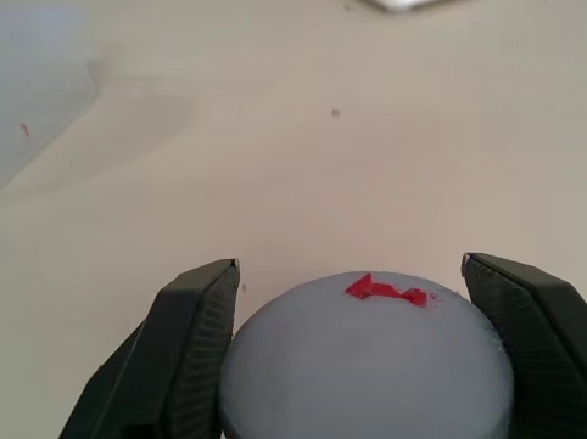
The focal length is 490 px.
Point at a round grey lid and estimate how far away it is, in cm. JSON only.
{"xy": [365, 398], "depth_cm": 6.9}
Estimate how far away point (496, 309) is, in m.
0.09
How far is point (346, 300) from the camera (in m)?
0.09
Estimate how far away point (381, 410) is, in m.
0.07
